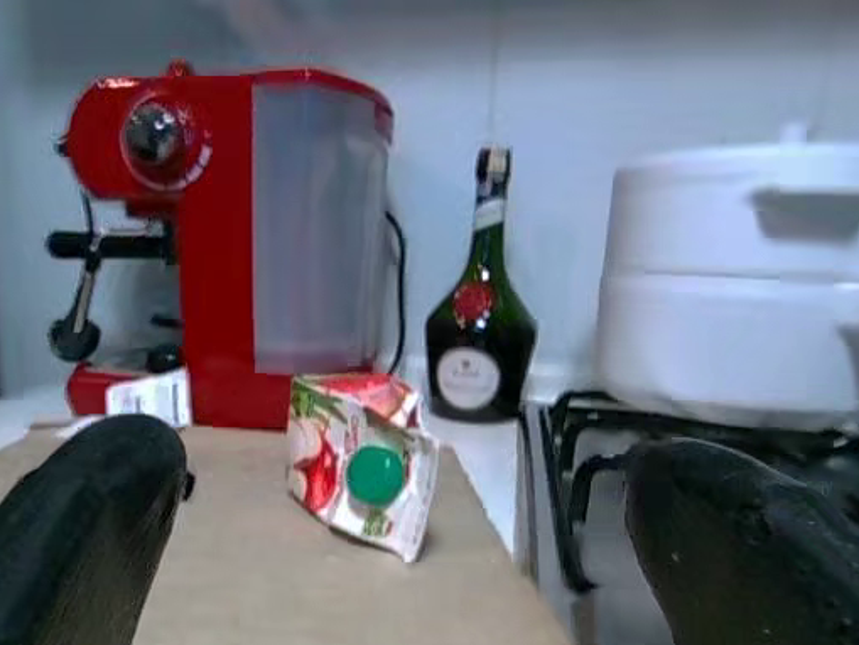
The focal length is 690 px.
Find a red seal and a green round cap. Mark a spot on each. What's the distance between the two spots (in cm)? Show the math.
Red seal: at (480, 298), depth ≈ 60.4 cm
Green round cap: at (361, 465), depth ≈ 34.3 cm
Offset in the image plane ≈ 16.4 cm
Depth offset = 60.4 − 34.3 = 26.1 cm
Total distance = √(offset in the image plane² + depth offset²) = √(16.4² + 26.1²) = 30.8 cm
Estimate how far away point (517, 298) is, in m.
0.615
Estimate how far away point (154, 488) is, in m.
0.087
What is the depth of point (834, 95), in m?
0.614
